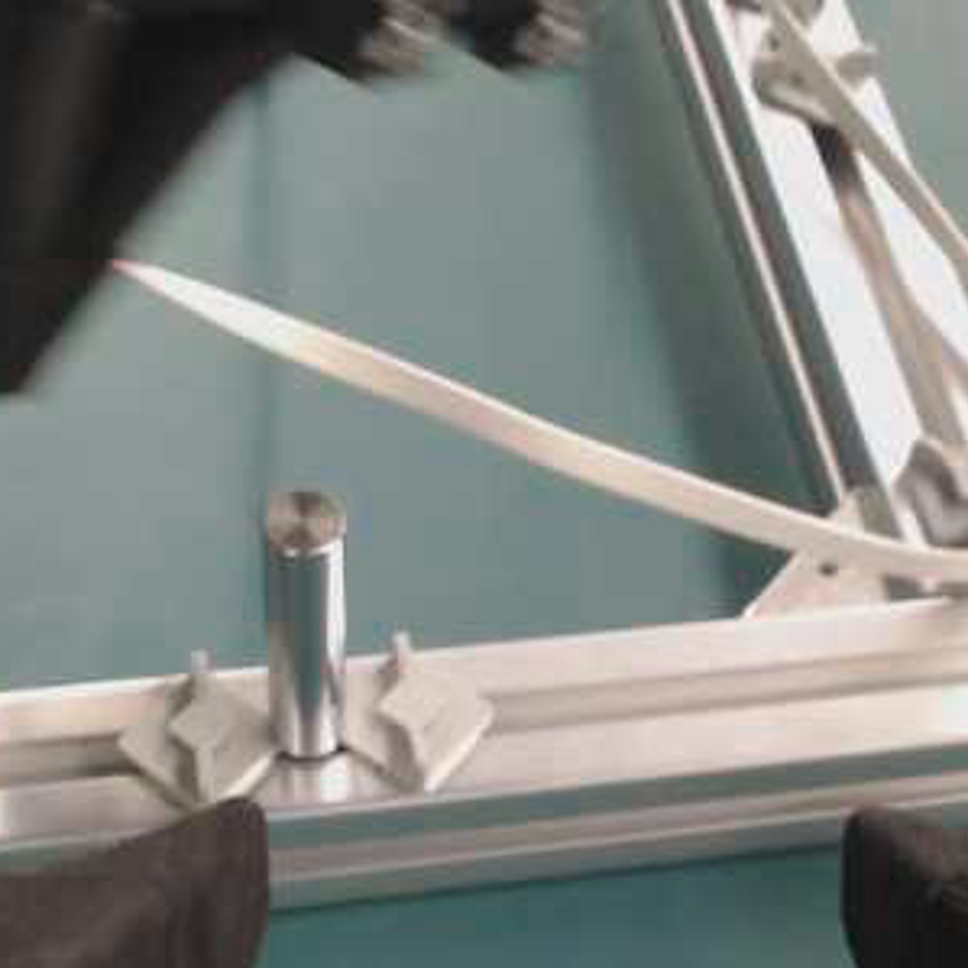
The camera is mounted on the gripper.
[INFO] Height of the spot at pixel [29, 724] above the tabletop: 31 millimeters
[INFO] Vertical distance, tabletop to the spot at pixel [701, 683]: 27 millimeters
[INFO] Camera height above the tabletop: 303 millimeters
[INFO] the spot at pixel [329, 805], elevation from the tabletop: 30 millimeters
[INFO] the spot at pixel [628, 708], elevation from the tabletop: 26 millimeters
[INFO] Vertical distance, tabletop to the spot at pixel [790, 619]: 30 millimeters
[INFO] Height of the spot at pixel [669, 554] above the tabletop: 0 millimeters
